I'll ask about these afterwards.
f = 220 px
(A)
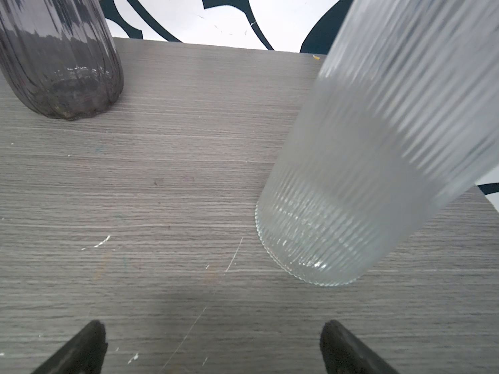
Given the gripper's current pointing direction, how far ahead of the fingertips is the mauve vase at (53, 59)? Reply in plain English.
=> It's 0.158 meters.
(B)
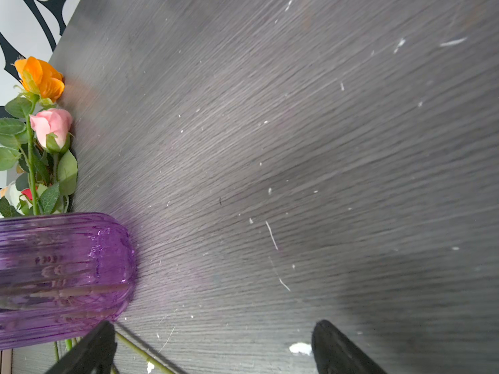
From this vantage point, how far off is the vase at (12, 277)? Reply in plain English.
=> Maybe 0.155 meters.
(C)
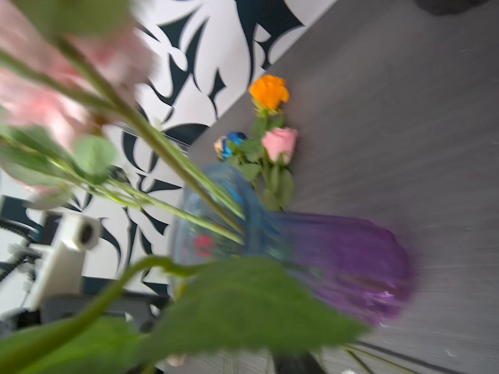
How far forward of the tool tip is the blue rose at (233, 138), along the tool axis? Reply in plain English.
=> Still 0.420 meters.
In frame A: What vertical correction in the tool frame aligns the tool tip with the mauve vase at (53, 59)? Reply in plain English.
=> Target offset 0.103 meters up.
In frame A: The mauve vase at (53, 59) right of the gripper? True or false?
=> False
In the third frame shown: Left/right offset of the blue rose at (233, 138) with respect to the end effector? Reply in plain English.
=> Around 0.039 meters right.
